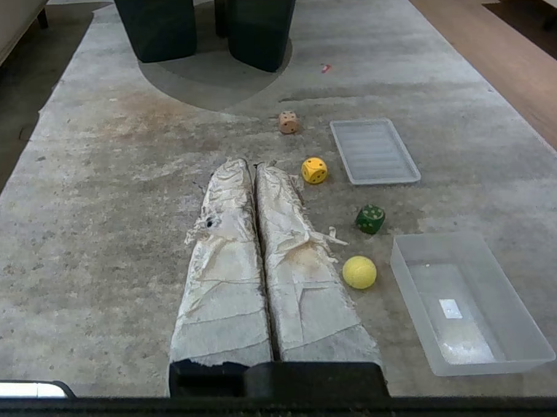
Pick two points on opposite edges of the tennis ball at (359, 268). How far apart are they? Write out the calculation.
Real size: about 6.3 cm
Edges: (359, 256), (359, 288)
Apparent size = 288 - 256 = 32 px
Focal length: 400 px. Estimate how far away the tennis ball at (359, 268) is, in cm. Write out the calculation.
Depth = focal length * real size / apparent size = 400 * 6.3 / 32 = 78.8 cm
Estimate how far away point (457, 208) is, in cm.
94.1
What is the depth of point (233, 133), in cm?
119.9
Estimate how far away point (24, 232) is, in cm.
98.4
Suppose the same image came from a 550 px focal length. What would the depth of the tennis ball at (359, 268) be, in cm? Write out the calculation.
Depth = focal length * real size / apparent size = 550 * 6.3 / 32 = 108.3 cm
